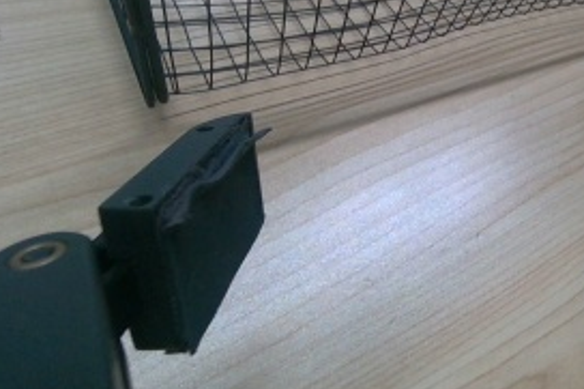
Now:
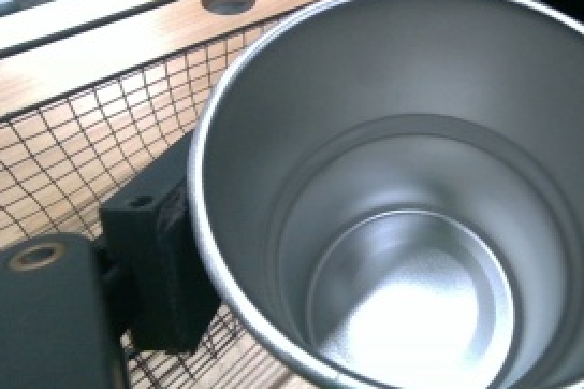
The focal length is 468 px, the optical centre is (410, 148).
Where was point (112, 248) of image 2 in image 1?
on the gripper
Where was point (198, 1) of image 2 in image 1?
out of view
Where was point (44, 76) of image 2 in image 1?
out of view
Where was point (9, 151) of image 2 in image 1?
out of view
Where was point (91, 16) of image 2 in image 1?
out of view
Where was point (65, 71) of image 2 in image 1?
out of view
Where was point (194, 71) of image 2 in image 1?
out of view
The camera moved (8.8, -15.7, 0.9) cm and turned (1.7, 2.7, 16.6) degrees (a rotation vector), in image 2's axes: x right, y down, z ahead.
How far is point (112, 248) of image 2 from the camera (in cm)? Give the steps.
Same point in image 1: it moves with the camera, so can't triangulate
Estimated depth: about 6.7 cm
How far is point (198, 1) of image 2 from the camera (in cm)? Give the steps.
Same point in image 1: out of view, so can't triangulate
Estimated depth: about 43.3 cm
